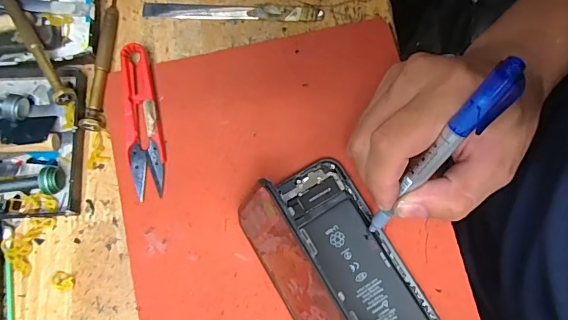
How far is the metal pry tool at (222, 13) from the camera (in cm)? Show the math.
Edges: (142, 10), (324, 14)
Actual size parallel to the image plane ≈ 13.1 cm
Size in the image = √((324 - 142)² + (14 - 10)²) = 182 px
Focal length ≈ 420 px
Distance = focal length · actual size / size in the image = 420 · 13.1 / 182 = 30.2 cm
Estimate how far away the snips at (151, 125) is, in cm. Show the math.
Edges: (125, 44), (142, 200)
Actual size parallel to the image plane ≈ 10.4 cm
Size in the image = √((142 - 125)² + (200 - 44)²) = 157 px
Distance = focal length · actual size / size in the image = 420 · 10.4 / 157 = 27.8 cm
